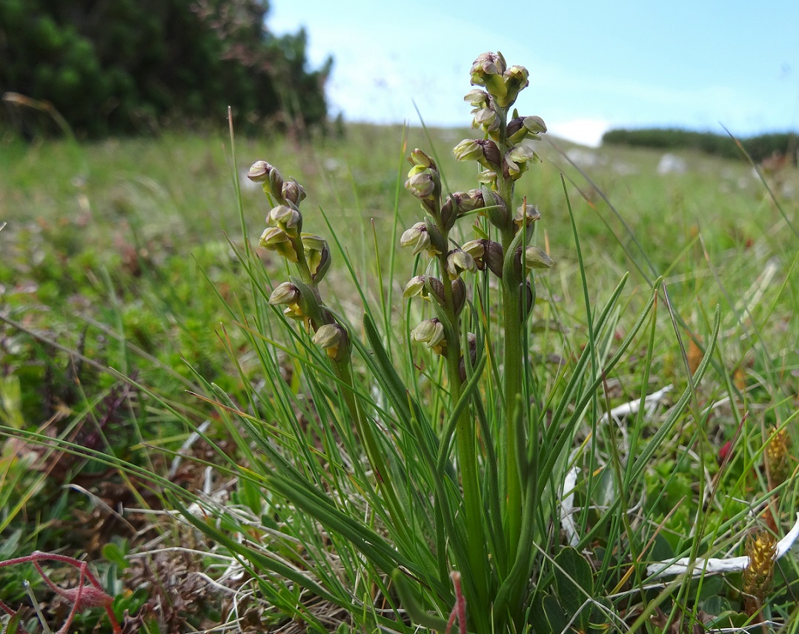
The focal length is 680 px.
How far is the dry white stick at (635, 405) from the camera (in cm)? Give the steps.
Opposite edges: (600, 419), (671, 390)
Actual size: about 2.2 cm
Size in the image = sqrt((671 - 600)^2 + (419 - 390)^2) = 77 px
Depth = focal length * actual size / size in the image = 680 * 2.2 / 77 = 19.4 cm
